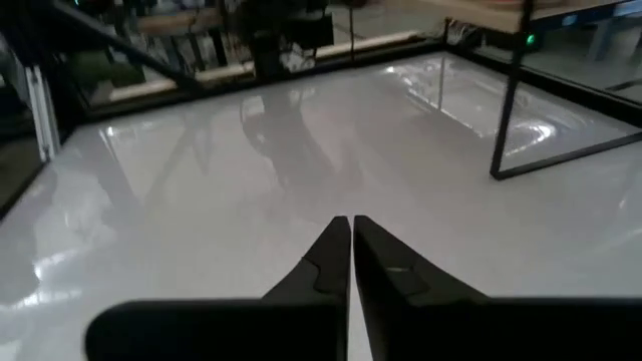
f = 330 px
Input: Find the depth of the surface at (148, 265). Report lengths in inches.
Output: Roughly 11.1 in.
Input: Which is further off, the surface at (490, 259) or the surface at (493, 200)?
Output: The surface at (493, 200).
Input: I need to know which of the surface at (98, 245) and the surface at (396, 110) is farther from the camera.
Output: The surface at (396, 110).
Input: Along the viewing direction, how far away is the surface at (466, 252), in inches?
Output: Roughly 10.2 in.
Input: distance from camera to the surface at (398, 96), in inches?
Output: Roughly 20.3 in.
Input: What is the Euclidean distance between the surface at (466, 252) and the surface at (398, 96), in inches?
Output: Roughly 12.6 in.
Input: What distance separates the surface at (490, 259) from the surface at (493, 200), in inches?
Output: Roughly 2.9 in.
